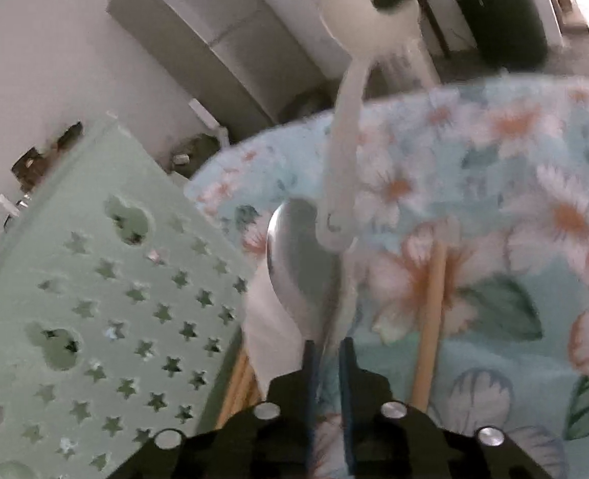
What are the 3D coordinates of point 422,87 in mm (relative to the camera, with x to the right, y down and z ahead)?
(566, -718, 1242)

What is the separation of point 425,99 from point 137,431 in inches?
10.07

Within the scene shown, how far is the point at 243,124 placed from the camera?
2.03m

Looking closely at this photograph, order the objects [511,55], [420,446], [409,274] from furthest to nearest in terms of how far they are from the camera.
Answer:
[511,55] > [409,274] > [420,446]

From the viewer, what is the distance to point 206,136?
1989 mm

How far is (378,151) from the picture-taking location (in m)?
0.18

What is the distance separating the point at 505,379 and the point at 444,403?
2.1 cm

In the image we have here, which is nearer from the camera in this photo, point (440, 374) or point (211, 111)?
point (440, 374)

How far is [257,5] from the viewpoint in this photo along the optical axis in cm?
162.3

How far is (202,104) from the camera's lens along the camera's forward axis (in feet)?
6.63

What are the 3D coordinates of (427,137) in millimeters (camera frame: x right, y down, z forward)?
(75, -61, 165)

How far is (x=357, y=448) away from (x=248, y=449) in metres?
0.03

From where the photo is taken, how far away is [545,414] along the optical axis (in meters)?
0.06

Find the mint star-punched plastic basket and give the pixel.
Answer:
(83, 320)

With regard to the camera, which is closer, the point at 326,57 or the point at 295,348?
the point at 295,348

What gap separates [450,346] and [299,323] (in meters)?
0.06

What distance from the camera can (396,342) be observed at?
0.10m

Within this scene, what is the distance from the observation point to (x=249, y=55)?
5.498ft
